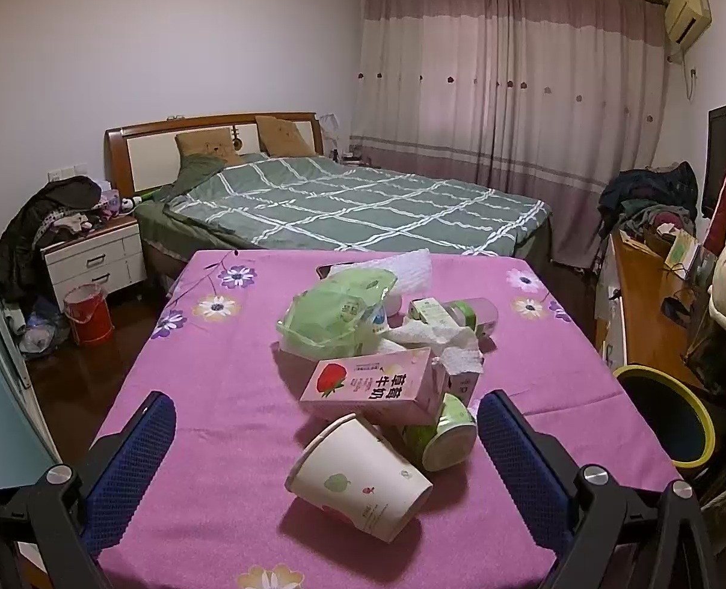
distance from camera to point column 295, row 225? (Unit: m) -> ~1.4 m.
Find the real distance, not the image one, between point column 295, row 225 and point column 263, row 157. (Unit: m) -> ~1.4 m.
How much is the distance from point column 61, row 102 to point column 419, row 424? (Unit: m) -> ~2.4 m.
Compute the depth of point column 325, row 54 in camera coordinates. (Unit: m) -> ~3.0 m.
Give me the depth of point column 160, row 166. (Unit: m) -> ~2.0 m.
